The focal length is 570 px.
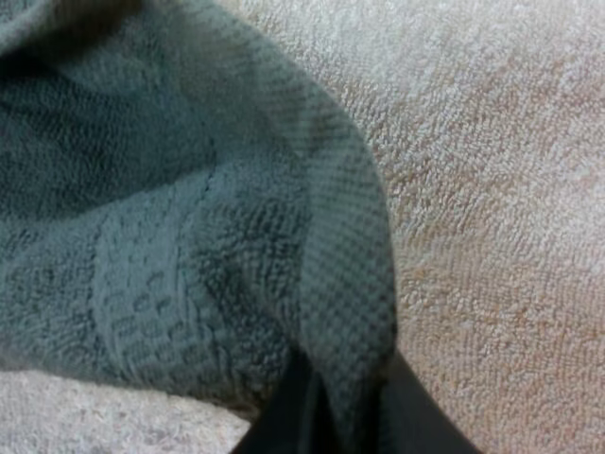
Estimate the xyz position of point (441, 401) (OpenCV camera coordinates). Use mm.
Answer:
(48, 60, 211)

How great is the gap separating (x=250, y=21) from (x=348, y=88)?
4.3 cm

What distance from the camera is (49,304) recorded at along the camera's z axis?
144 mm

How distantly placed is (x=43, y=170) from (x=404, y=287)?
0.12m

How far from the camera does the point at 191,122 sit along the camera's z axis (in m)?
0.16

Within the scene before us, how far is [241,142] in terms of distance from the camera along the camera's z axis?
150 millimetres

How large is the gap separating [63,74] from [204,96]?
4.1 centimetres

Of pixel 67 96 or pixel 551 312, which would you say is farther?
pixel 551 312

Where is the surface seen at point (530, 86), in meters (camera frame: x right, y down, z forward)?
(0.081, -0.055, 0.212)

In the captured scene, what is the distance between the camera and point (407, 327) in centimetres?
21.1

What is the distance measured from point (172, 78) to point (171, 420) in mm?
94

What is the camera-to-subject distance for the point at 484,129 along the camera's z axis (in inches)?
8.36

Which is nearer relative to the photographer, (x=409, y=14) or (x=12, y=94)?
(x=12, y=94)

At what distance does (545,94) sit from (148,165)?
0.476ft

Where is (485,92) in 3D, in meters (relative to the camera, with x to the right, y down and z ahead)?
(0.065, -0.053, 0.212)

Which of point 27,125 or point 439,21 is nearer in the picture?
point 27,125

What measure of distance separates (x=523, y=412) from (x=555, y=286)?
0.156 feet

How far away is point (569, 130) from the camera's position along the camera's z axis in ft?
0.70

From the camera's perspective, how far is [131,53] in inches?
6.24

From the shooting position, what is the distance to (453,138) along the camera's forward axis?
21.2 centimetres

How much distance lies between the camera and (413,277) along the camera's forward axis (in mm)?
212
